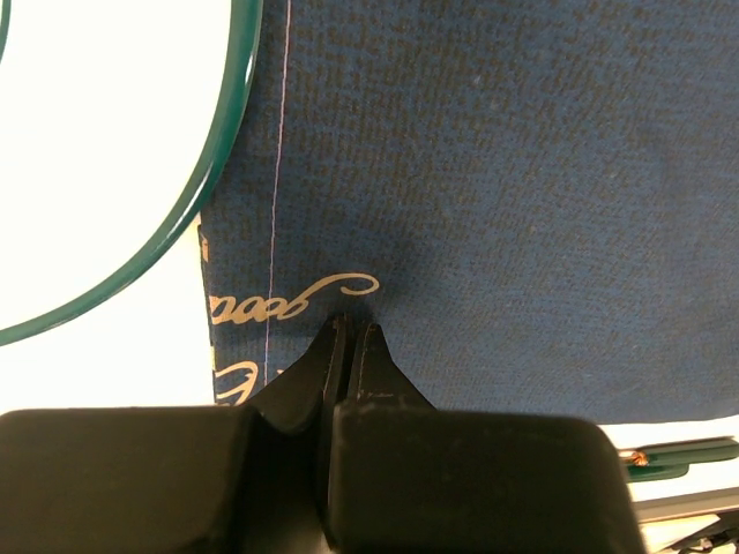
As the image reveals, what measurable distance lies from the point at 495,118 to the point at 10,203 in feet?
0.364

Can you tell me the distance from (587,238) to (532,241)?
0.018 m

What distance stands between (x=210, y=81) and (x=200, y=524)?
0.083 m

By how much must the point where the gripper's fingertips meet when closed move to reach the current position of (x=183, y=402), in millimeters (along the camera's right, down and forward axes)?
(-59, 26, 9)

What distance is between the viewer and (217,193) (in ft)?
0.342

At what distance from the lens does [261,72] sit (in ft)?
0.291

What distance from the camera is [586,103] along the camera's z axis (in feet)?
0.356

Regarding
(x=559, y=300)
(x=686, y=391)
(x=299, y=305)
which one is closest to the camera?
(x=299, y=305)

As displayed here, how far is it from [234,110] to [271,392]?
0.057 meters

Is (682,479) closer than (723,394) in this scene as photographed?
No

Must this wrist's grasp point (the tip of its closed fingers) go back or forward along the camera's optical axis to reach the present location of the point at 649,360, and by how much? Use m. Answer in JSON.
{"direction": "forward", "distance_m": 0.048}

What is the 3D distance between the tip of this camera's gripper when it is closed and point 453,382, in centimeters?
5.6

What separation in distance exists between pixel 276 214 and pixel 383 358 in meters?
0.044

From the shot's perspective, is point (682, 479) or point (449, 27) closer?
point (449, 27)

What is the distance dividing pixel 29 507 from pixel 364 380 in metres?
0.067

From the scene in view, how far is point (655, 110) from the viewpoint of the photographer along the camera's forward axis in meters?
0.113

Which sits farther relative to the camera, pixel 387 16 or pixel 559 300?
pixel 559 300

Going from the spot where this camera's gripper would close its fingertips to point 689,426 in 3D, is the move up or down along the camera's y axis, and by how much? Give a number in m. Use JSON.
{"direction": "down", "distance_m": 0.071}

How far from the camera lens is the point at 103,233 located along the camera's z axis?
0.353 feet

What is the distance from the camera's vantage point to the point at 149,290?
12.2 cm

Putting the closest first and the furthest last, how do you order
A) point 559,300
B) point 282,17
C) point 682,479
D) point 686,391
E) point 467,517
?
point 467,517, point 282,17, point 559,300, point 686,391, point 682,479

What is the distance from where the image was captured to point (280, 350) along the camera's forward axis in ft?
0.479

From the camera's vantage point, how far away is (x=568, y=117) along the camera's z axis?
0.110m

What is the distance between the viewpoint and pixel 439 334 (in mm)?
157

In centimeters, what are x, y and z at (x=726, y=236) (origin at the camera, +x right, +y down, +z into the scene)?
(12.1, -1.5, 15.2)

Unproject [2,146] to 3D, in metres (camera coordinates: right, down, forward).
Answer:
(-0.074, -0.027, 0.090)

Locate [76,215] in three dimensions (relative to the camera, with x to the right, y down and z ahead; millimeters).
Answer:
(-67, -15, 103)
